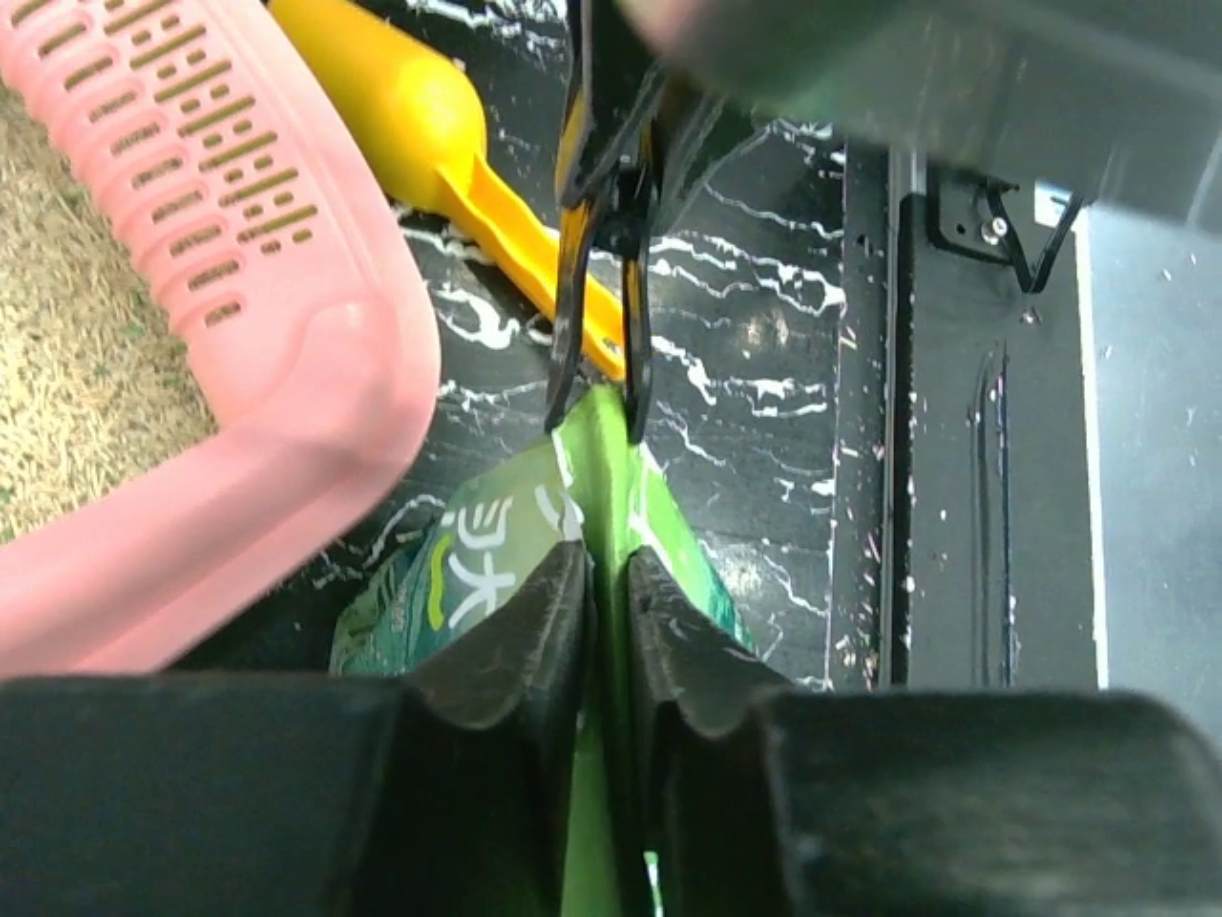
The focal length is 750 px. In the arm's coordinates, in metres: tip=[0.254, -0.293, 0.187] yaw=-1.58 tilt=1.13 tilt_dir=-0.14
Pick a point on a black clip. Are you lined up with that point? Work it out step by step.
Black clip: pixel (611, 243)
Going straight down, the gripper lands at: (604, 561)
Error right in the picture ≈ -0.002 m
Error up in the picture ≈ 0.066 m
Picture right, in the arm's axes = (cos(yaw), sin(yaw)) = (cos(-1.58), sin(-1.58)) = (-0.009, -1.000)
Picture up, in the arm's axes = (-sin(yaw), cos(yaw)) = (1.000, -0.009)
Move = error right × picture right + error up × picture up = -0.002 × (-0.009, -1.000) + 0.066 × (1.000, -0.009) = (0.066, 0.001) m
New position = tip + move = (0.254, -0.293) + (0.066, 0.001) = (0.320, -0.292) m
Length of the move = √(0.066² + 0.001²) = 0.066 m
Lined up (within 0.02 m)? 0.066 ≥ 0.02, so no
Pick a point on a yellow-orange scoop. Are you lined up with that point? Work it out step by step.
Yellow-orange scoop: pixel (413, 134)
Going straight down, the gripper lands at: (604, 561)
Error right in the picture ≈ -0.048 m
Error up in the picture ≈ 0.187 m
Picture right, in the arm's axes = (cos(yaw), sin(yaw)) = (cos(-1.58), sin(-1.58)) = (-0.009, -1.000)
Picture up, in the arm's axes = (-sin(yaw), cos(yaw)) = (1.000, -0.009)
Move = error right × picture right + error up × picture up = -0.048 × (-0.009, -1.000) + 0.187 × (1.000, -0.009) = (0.187, 0.046) m
New position = tip + move = (0.254, -0.293) + (0.187, 0.046) = (0.441, -0.247) m
Length of the move = √(0.187² + 0.046²) = 0.193 m
Lined up (within 0.02 m)? 0.193 ≥ 0.02, so no
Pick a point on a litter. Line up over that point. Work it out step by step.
Litter: pixel (65, 383)
Going straight down, the gripper lands at: (604, 561)
Error right in the picture ≈ -0.159 m
Error up in the picture ≈ 0.074 m
Picture right, in the arm's axes = (cos(yaw), sin(yaw)) = (cos(-1.58), sin(-1.58)) = (-0.009, -1.000)
Picture up, in the arm's axes = (-sin(yaw), cos(yaw)) = (1.000, -0.009)
Move = error right × picture right + error up × picture up = -0.159 × (-0.009, -1.000) + 0.074 × (1.000, -0.009) = (0.075, 0.158) m
New position = tip + move = (0.254, -0.293) + (0.075, 0.158) = (0.329, -0.135) m
Length of the move = √(0.075² + 0.158²) = 0.175 m
Lined up already (within 0.02 m)? 0.175 ≥ 0.02, so no
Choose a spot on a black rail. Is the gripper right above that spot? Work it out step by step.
Black rail: pixel (976, 476)
Going straight down, the gripper lands at: (604, 561)
Error right in the picture ≈ 0.254 m
Error up in the picture ≈ 0.076 m
Picture right, in the arm's axes = (cos(yaw), sin(yaw)) = (cos(-1.58), sin(-1.58)) = (-0.009, -1.000)
Picture up, in the arm's axes = (-sin(yaw), cos(yaw)) = (1.000, -0.009)
Move = error right × picture right + error up × picture up = 0.254 × (-0.009, -1.000) + 0.076 × (1.000, -0.009) = (0.074, -0.255) m
New position = tip + move = (0.254, -0.293) + (0.074, -0.255) = (0.328, -0.548) m
Length of the move = √(0.074² + (-0.255)²) = 0.266 m
Lined up (within 0.02 m)? 0.266 ≥ 0.02, so no
